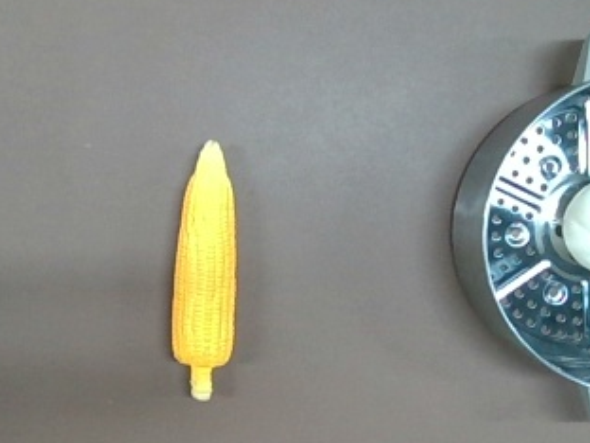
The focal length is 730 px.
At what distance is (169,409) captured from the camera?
61.0 cm

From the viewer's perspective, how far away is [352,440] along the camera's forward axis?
2.050 ft

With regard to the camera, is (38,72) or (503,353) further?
(503,353)

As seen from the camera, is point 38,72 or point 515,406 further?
point 515,406

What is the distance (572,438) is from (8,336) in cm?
49.2

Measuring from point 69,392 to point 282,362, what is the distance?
18.4cm

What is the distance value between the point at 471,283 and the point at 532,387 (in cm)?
12.4

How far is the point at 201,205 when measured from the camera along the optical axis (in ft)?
1.865

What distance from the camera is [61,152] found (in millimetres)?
590

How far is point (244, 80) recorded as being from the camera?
1.967 ft

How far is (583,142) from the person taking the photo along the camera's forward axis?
0.621m

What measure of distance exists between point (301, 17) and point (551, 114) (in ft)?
0.707

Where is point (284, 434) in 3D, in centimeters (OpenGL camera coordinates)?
(-0.9, -18.3, -62.0)

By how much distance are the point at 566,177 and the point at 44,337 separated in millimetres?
453

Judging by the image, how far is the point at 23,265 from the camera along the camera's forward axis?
1.945 feet

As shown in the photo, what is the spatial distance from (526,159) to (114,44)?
346 mm

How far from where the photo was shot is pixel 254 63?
0.599 metres

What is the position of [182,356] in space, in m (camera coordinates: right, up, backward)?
(-0.090, -0.108, -0.573)

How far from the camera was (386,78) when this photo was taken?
0.609m

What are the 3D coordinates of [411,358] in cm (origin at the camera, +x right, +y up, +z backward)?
(9.7, -11.7, -62.5)

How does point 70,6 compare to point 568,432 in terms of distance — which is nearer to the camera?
point 70,6
